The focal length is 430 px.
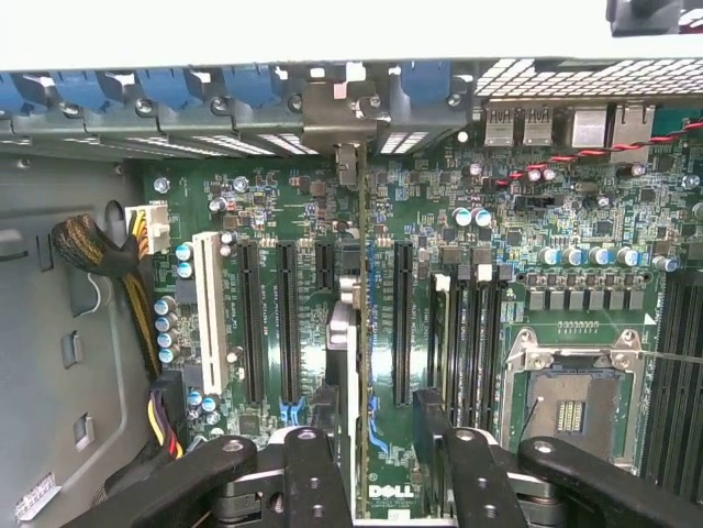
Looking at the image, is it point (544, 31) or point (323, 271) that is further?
point (323, 271)

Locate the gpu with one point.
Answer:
(363, 331)

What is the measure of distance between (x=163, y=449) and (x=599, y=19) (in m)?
0.222

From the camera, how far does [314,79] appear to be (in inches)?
4.40

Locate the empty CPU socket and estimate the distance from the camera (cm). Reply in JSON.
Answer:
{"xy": [566, 397], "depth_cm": 23.9}

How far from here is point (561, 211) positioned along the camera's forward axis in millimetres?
223

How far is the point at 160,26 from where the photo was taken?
0.070 metres

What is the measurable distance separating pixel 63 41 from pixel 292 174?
0.154 m

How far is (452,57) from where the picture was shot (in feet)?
0.233

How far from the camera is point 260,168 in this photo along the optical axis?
224 mm

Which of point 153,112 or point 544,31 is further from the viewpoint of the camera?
point 153,112

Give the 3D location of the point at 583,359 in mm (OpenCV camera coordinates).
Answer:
(128, 49, 235)

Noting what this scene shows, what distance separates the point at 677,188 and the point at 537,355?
11.1 cm

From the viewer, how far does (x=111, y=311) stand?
0.690ft

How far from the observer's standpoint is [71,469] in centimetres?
18.2

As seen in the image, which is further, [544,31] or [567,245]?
[567,245]

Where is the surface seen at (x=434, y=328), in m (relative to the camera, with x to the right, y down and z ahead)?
(0.045, 0.032, 0.233)

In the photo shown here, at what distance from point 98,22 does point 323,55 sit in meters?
0.037

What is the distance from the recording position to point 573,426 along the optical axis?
0.243 m
